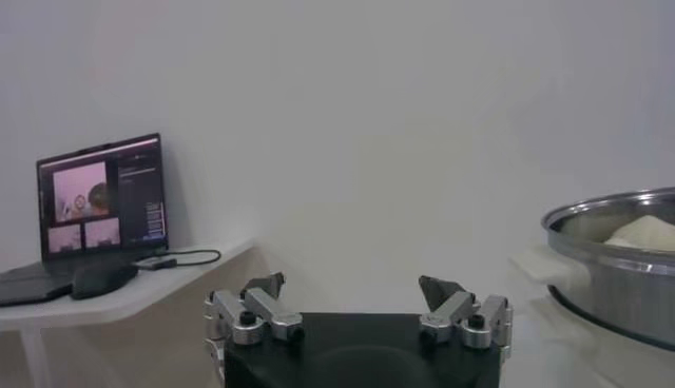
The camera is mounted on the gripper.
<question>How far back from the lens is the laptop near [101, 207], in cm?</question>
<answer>78 centimetres.</answer>
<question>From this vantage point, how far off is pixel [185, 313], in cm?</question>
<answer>That's 80 centimetres.</answer>
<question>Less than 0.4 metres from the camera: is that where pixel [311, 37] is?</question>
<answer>No.</answer>
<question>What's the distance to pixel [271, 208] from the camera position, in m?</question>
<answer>Its depth is about 0.73 metres.</answer>
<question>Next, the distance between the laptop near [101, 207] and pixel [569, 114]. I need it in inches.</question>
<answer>About 38 inches apart.</answer>
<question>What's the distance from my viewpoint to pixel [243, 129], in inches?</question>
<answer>The camera is 29 inches from pixel [243, 129].</answer>
